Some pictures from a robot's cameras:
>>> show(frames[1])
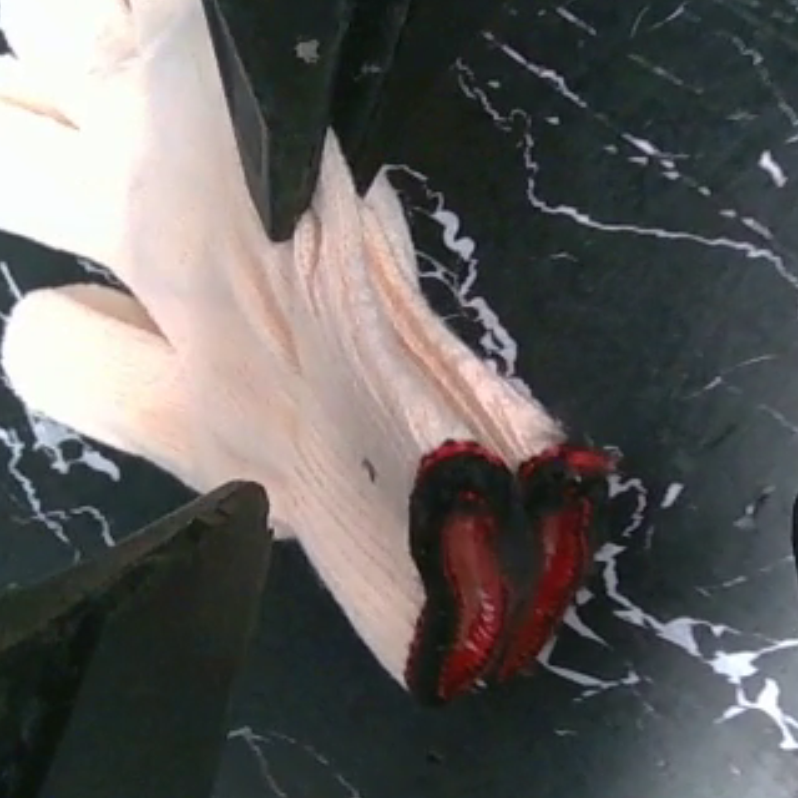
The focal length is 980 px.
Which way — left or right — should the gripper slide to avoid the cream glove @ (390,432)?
right
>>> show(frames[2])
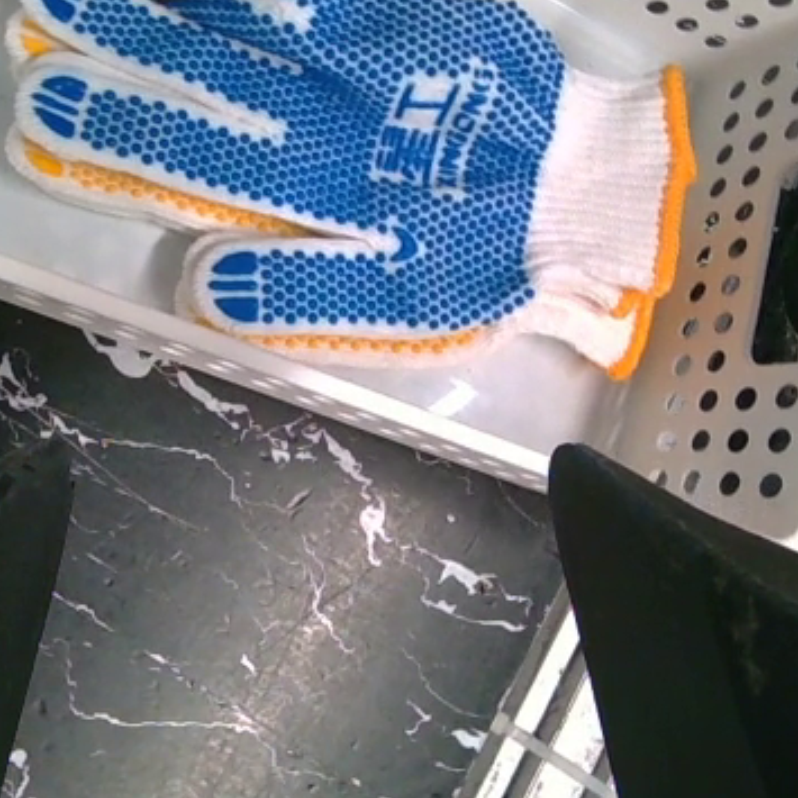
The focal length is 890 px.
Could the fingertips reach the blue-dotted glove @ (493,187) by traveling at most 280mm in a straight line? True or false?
True.
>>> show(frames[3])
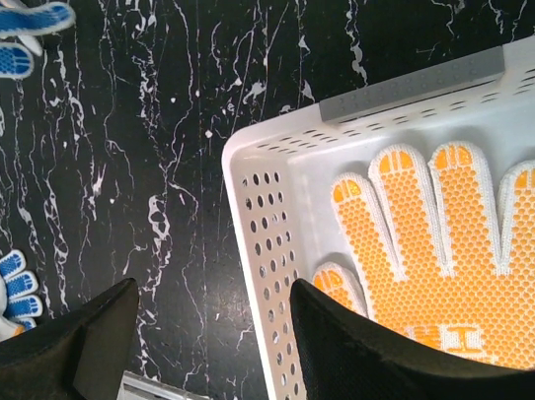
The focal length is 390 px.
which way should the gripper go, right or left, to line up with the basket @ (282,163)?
right
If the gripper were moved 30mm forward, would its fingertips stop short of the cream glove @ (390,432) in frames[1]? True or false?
False.
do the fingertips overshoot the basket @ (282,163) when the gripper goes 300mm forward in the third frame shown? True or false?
True.
